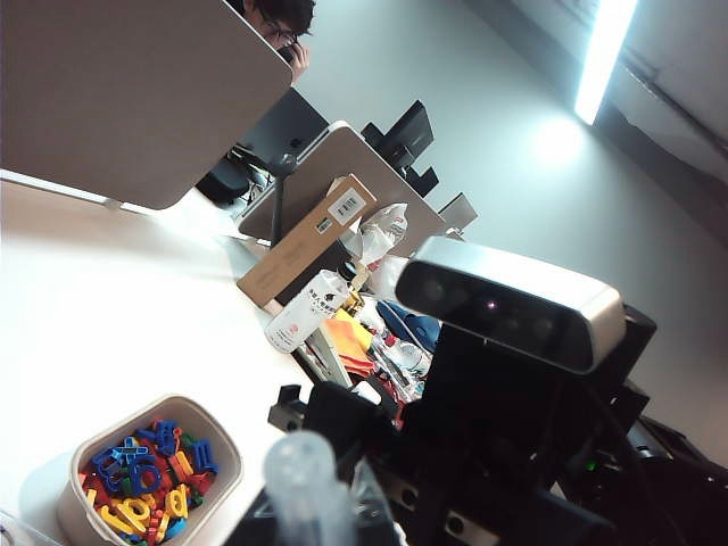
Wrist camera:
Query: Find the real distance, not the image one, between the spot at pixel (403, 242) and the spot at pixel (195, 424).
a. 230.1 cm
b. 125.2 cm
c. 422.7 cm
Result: b
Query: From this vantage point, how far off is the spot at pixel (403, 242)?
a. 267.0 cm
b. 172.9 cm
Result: b
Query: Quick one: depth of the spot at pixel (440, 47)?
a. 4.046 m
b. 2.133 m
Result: a
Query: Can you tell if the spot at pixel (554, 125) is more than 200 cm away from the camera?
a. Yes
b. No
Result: a
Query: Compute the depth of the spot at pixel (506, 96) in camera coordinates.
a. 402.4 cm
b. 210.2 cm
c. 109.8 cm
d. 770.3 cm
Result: a
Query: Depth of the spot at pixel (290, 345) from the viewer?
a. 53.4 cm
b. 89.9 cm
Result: b
